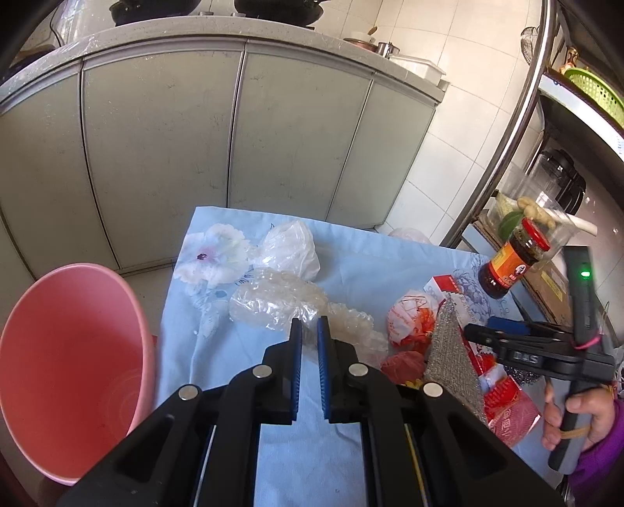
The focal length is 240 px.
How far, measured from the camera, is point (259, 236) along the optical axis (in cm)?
26.6

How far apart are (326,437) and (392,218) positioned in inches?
44.02

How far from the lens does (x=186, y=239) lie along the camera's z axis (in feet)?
0.785

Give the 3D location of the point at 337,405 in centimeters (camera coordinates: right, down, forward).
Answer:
(0.8, 4.3, 6.5)

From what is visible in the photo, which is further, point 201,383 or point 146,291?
point 146,291

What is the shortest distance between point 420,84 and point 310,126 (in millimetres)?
460

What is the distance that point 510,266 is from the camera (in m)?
0.275

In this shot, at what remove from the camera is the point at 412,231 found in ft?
3.292

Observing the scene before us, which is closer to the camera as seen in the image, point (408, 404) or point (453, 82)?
point (408, 404)

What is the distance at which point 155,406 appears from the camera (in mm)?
121

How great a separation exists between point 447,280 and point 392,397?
262mm

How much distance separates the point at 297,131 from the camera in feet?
2.020

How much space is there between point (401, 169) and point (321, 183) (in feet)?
1.316

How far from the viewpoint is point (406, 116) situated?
0.722 m

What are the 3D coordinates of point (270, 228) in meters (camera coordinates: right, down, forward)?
(-0.047, -0.043, 0.277)

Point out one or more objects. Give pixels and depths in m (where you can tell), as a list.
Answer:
- blue tablecloth [374, 269]: 0.284 m
- white plastic bag [289, 252]: 0.205 m
- pink bin [66, 363]

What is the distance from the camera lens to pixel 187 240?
9.36 inches

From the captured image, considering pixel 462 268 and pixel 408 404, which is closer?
pixel 408 404
